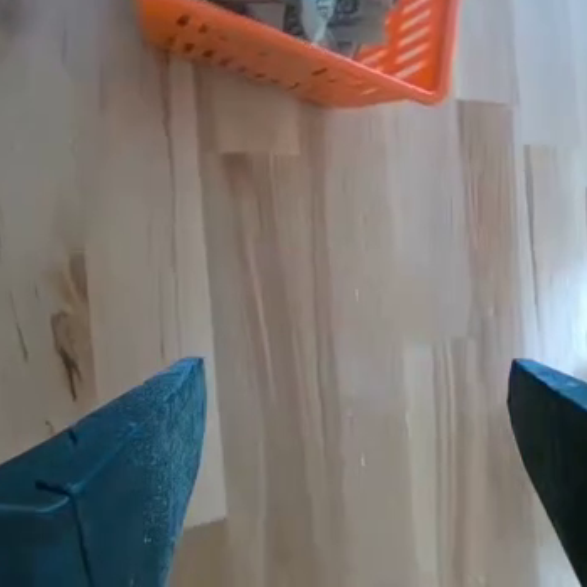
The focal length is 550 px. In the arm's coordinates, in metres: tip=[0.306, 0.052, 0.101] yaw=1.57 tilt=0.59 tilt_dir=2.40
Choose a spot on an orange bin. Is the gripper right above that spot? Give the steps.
Orange bin: at (239, 42)
Spot straight below the gripper: (218, 350)
Gap right in the image ≈ -0.006 m, ignoring height (the point only appears right of the landing spot because of the viewpoint)
Gap up in the image ≈ 0.102 m
Image right, in the arm's axes = (cos(yaw), sin(yaw)) = (cos(1.57), sin(1.57)) = (0.001, 1.000)
Image up, in the arm's axes = (-sin(yaw), cos(yaw)) = (-1.000, 0.001)
Move = gap right * image right + gap up * image up = -0.006 * (0.001, 1.000) + 0.102 * (-1.000, 0.001) = (-0.102, -0.006) m
Target = tip + move = (0.306, 0.052) + (-0.102, -0.006) = (0.204, 0.046) m
Distance to move = sqrt((-0.102)^2 + (-0.006)^2) = 0.102 m
Lined up (within 0.02 m)? 0.102 >= 0.02, so no
